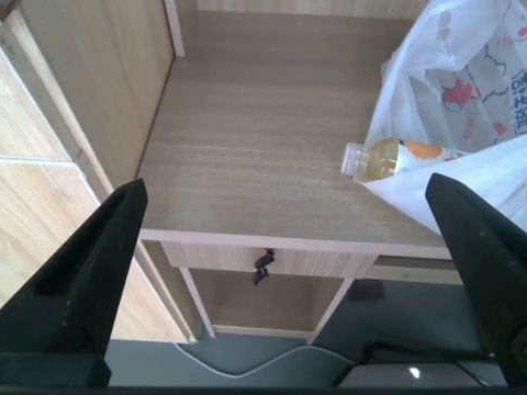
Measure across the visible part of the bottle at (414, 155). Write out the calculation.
Actual size ≈ 12.5 cm
Endpoints: (343, 164), (455, 150)
Size in pixels = √((455 − 343)² + (164 − 150)²) = 113 px
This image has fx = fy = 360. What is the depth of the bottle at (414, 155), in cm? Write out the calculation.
Distance = focal length × actual size / size in pixels = 360 × 12.5 / 113 = 39.8 cm
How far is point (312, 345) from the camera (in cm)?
99.9
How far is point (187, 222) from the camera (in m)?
0.41
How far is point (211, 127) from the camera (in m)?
0.50
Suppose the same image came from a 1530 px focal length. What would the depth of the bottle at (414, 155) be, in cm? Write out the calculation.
Distance = focal length × actual size / size in pixels = 1530 × 12.5 / 113 = 169.2 cm
